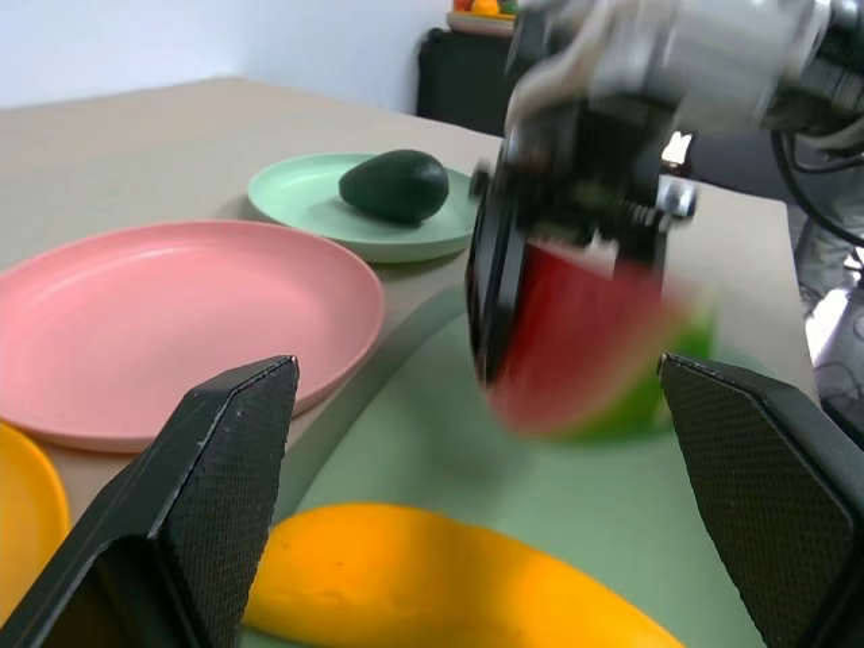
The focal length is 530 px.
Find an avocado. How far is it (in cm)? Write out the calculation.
Pixel: (400, 188)
Edges: (339, 187), (448, 187)
Size in pixels = 448 − 339 = 109 px
Real size ≈ 8.8 cm
Depth = focal length × real size ÷ size in pixels = 530 × 8.8 ÷ 109 = 42.8 cm
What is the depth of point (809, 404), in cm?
7.2
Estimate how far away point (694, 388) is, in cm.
8.9
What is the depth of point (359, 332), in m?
0.281
